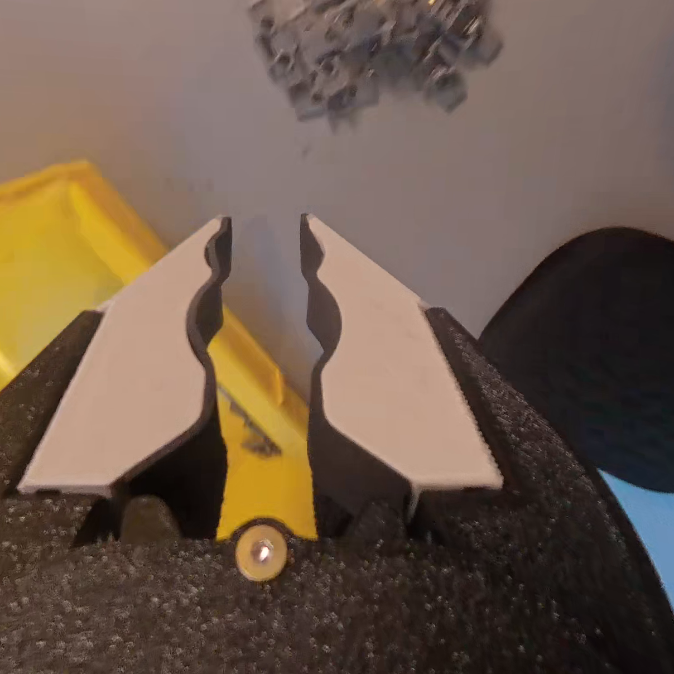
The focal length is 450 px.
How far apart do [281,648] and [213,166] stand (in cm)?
19.9

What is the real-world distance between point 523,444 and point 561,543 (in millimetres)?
14

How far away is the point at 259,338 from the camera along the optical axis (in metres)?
0.257

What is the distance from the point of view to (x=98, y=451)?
0.217 feet

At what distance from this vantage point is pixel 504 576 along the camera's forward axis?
0.201 ft

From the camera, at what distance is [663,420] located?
291 millimetres

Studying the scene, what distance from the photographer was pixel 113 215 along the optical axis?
16.8 cm

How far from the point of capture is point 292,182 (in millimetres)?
213

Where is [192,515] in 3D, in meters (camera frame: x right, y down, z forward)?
(-0.080, 0.092, 0.247)

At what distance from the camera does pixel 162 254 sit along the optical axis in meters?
0.192

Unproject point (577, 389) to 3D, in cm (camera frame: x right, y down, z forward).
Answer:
(12.6, 2.4, 27.4)

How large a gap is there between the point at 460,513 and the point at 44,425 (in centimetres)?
6.3

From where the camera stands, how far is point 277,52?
17.7cm

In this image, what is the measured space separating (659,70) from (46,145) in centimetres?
28.6

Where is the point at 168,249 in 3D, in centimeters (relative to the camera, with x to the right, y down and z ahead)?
(-9.0, -4.7, 22.1)

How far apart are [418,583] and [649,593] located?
0.028 meters

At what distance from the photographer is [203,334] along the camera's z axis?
93 millimetres
